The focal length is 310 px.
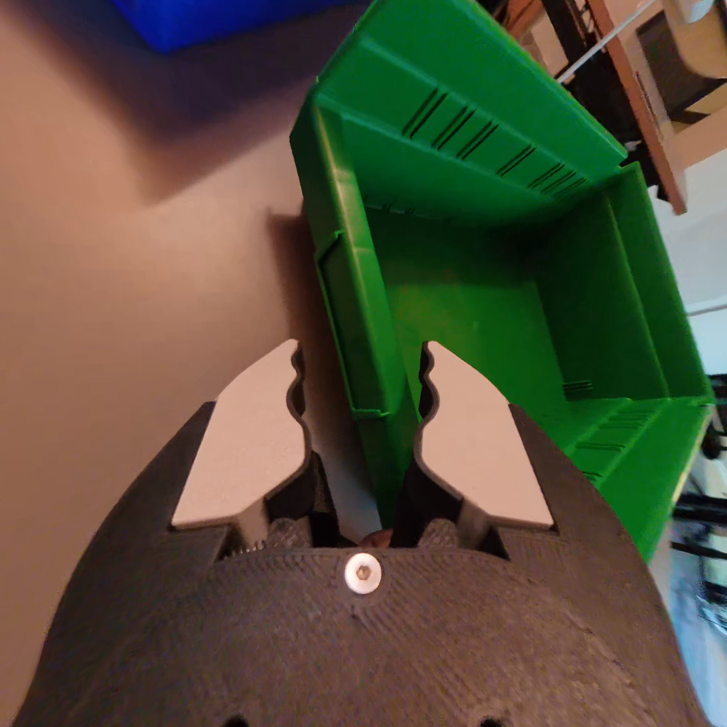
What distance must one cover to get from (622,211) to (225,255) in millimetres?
330

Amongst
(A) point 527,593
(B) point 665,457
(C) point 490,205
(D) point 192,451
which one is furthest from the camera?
(C) point 490,205

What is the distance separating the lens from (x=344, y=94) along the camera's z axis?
5.07 inches

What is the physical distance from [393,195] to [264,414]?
17.5 cm

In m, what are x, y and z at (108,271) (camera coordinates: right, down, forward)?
(-0.099, -0.036, 0.119)

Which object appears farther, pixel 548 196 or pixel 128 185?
pixel 548 196

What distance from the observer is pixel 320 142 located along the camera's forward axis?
0.418 ft

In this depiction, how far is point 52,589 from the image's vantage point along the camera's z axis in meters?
0.094

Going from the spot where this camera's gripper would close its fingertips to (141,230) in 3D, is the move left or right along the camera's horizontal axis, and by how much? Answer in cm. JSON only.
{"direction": "left", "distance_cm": 9.3}

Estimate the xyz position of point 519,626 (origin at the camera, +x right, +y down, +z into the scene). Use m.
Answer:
(0.023, 0.038, 0.044)

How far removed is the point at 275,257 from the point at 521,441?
142 mm

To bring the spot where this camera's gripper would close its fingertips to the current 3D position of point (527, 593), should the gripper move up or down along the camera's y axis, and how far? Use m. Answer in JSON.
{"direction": "down", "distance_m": 0.044}

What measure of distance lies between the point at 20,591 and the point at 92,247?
11.5 centimetres

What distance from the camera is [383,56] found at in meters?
0.120

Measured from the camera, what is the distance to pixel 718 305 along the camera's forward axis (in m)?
3.516

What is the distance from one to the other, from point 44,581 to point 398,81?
222 millimetres

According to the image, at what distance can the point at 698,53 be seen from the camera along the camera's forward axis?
0.811 feet

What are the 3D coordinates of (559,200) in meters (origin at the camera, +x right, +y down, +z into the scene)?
(0.177, -0.148, 0.275)

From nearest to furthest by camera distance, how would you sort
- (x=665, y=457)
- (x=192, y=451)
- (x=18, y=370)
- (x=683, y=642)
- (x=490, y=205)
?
(x=192, y=451) → (x=18, y=370) → (x=665, y=457) → (x=490, y=205) → (x=683, y=642)

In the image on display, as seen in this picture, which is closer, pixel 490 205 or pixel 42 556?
pixel 42 556

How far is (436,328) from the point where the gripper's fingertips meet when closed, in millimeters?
93

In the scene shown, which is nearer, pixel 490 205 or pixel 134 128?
pixel 134 128

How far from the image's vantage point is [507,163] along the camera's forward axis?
20.5cm

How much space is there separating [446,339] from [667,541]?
48.8 cm

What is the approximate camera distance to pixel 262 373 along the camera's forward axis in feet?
0.341

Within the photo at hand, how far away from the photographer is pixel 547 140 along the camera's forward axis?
0.195m

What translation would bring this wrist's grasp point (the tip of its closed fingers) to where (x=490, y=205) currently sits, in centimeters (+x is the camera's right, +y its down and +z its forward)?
(10.4, -12.1, 10.4)
